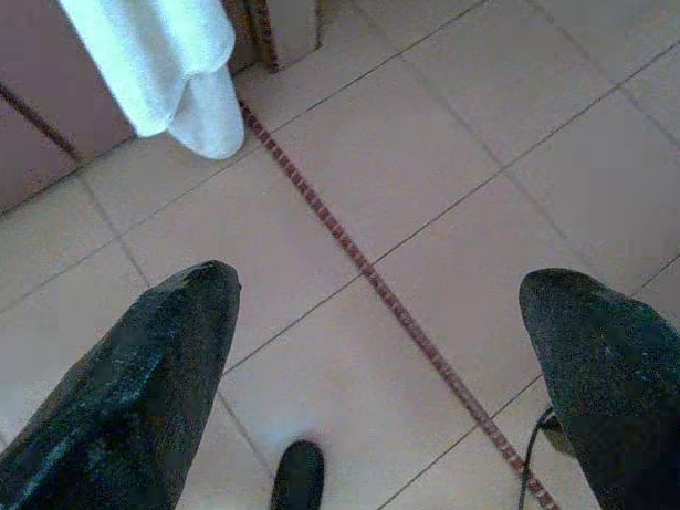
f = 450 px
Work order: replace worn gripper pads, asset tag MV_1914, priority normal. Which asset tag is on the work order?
MV_1914
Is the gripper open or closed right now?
The gripper is open, with a wide gap between its two fingers.
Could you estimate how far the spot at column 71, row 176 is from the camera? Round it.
79 centimetres.
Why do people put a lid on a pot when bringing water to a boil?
The lid traps heat and steam, so the water boils sooner.
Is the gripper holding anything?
No, there's nothing held between the fingers.
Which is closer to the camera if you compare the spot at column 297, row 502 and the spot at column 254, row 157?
Pretty sure it's the spot at column 297, row 502.
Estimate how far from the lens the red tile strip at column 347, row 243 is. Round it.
Approximately 76 centimetres.
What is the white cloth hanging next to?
It's hanging in front of the brown panelled surface, just above the tiled floor.
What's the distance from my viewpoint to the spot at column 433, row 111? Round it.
83 centimetres.
